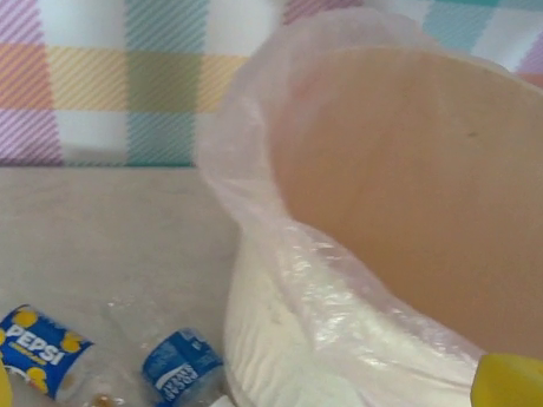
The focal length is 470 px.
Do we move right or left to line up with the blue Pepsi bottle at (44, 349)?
Left
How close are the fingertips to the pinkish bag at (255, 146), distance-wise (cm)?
Around 15.9cm
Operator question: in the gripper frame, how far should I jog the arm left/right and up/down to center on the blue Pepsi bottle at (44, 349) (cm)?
16.4cm left, 21.1cm down
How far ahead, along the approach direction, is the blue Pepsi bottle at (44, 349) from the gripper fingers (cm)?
Around 23.2cm
